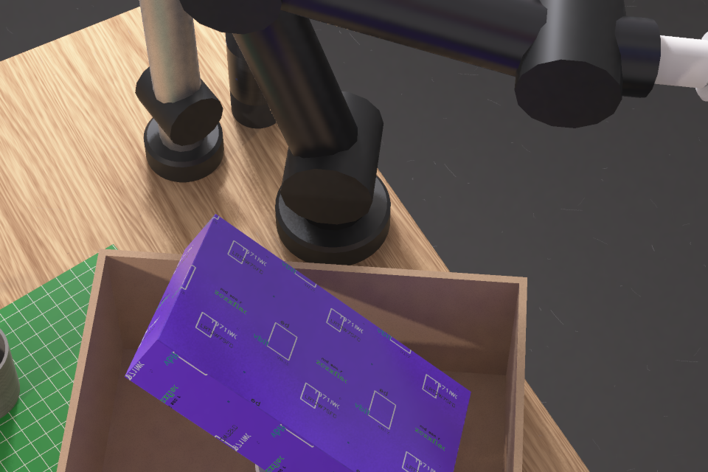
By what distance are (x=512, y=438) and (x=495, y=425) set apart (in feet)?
0.555

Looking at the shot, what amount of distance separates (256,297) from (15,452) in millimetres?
345

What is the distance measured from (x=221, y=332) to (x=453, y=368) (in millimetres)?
362

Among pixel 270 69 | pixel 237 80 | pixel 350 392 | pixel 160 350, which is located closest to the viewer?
pixel 160 350

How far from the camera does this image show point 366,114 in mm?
1813

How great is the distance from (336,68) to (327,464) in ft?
5.521

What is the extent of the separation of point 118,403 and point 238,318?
0.297 metres

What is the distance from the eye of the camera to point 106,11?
3.187 metres

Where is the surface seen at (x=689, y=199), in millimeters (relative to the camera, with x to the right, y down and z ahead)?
(549, -60, 2959)

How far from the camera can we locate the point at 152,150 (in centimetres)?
192.8

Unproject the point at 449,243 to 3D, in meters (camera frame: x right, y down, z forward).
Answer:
(0.154, 0.012, 2.906)

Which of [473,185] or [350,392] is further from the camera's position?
[473,185]

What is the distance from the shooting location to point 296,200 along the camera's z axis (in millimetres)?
1808

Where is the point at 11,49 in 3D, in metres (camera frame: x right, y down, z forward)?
(-0.594, -0.324, 3.136)

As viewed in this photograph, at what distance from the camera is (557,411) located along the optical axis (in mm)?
2730

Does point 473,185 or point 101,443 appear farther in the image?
point 473,185

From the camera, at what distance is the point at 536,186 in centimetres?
297.2

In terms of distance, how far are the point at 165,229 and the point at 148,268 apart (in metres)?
0.217

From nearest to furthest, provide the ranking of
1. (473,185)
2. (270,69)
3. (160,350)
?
(160,350) < (270,69) < (473,185)

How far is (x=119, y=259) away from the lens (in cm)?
168.9

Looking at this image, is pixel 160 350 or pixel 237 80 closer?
pixel 160 350

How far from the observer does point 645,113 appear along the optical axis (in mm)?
3061

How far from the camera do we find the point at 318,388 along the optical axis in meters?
1.544
